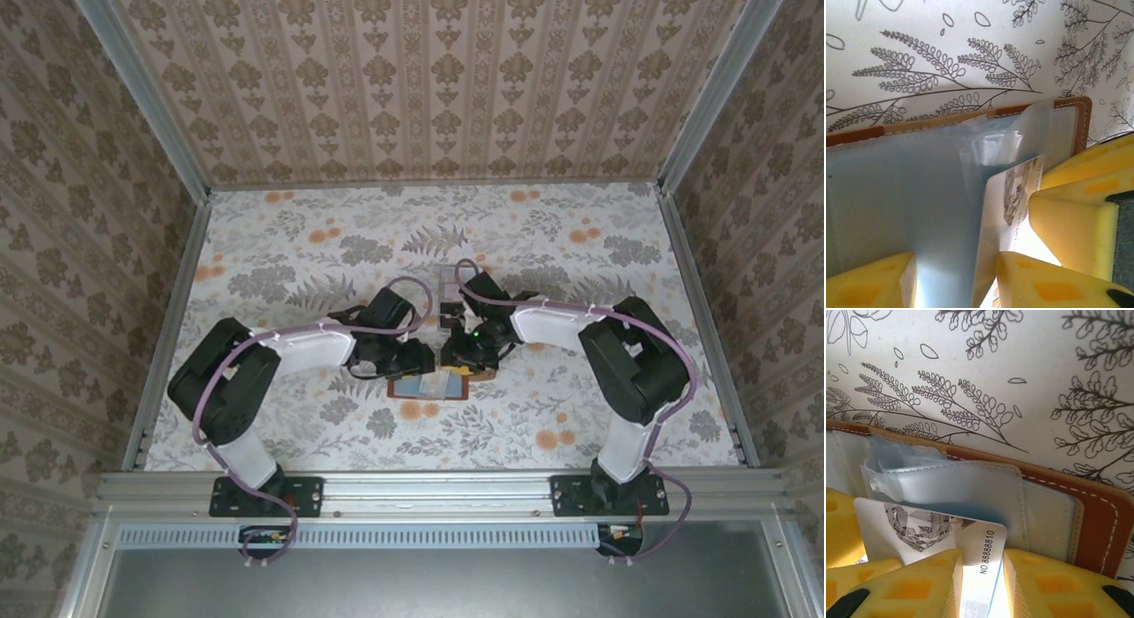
the blue-grey inner leaf @ (867, 207) left or right of hand	left
